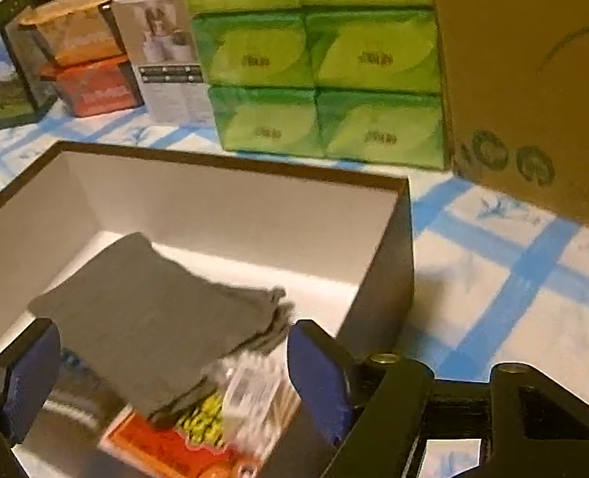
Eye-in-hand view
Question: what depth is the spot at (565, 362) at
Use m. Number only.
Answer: 0.384

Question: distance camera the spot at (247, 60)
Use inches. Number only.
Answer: 23.1

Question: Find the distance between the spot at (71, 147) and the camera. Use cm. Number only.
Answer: 52.1

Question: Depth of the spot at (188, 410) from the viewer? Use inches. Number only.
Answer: 16.0

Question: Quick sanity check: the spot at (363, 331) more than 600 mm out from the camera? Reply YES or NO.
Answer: NO

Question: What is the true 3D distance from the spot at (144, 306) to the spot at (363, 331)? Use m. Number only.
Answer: 0.207

